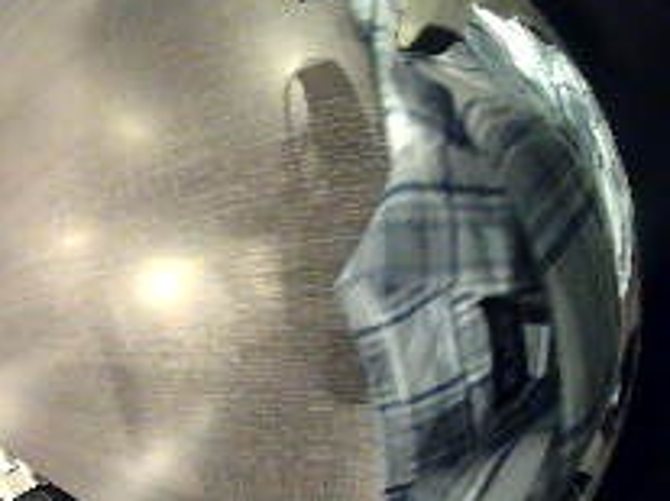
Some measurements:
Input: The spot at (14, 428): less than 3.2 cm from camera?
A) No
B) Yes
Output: A
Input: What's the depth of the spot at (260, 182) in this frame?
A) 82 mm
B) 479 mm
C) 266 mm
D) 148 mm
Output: A
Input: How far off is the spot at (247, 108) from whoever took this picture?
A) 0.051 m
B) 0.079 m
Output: B
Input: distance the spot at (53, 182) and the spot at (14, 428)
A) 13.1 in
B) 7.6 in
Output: A
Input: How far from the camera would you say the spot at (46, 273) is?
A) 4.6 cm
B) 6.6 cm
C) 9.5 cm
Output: B
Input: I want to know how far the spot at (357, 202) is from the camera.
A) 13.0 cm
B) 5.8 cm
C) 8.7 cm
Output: C
